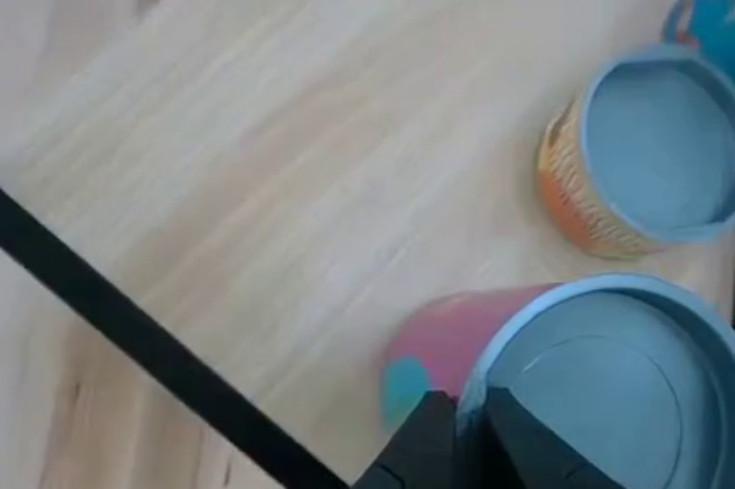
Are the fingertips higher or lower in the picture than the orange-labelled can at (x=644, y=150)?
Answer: Lower
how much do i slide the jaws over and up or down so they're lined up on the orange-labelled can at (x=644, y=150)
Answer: Right: 0.066 m; up: 0.043 m
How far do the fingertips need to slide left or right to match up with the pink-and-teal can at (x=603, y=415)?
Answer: Right: 0.031 m
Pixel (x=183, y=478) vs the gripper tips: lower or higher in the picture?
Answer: Lower
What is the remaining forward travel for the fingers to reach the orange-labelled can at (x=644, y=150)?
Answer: 0.095 m
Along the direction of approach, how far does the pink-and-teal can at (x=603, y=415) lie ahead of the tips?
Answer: 0.009 m
